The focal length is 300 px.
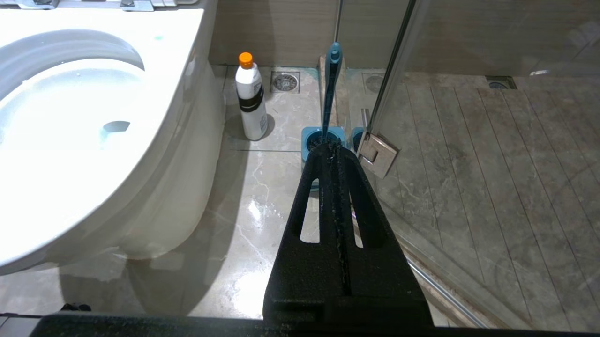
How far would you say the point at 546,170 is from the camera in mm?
367

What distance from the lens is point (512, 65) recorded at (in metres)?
0.288

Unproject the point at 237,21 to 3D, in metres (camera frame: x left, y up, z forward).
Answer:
(0.159, 0.418, 0.840)

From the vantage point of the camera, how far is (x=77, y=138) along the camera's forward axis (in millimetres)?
578

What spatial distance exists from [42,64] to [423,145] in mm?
652

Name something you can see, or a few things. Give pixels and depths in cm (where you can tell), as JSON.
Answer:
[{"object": "cleaner", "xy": [251, 100], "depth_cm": 69.8}, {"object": "brush", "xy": [330, 89]}]

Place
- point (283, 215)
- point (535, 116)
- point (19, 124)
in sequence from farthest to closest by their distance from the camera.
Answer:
point (283, 215), point (19, 124), point (535, 116)

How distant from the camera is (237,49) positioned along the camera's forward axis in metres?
0.910

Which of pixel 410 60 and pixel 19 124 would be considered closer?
pixel 410 60

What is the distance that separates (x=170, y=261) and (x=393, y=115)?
53.3 centimetres

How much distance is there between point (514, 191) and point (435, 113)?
16.7 cm

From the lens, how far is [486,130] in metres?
0.350

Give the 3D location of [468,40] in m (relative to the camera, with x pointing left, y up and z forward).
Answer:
(-0.173, 0.131, 0.298)

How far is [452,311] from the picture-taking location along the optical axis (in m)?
0.556

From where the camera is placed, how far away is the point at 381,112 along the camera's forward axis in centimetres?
43.3

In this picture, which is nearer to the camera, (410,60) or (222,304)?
(410,60)

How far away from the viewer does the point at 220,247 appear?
2.181 feet

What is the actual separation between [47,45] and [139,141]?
0.336 metres
